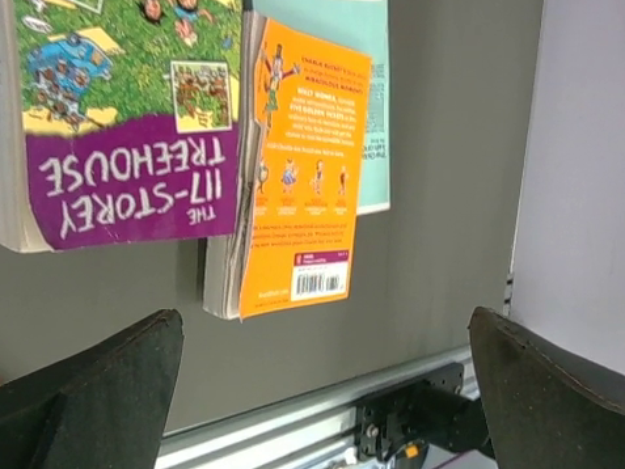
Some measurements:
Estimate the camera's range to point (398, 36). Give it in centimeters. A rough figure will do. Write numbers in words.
forty-nine centimetres
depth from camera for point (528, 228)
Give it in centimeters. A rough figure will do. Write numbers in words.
seventy-nine centimetres
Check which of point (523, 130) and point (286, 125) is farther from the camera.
point (523, 130)
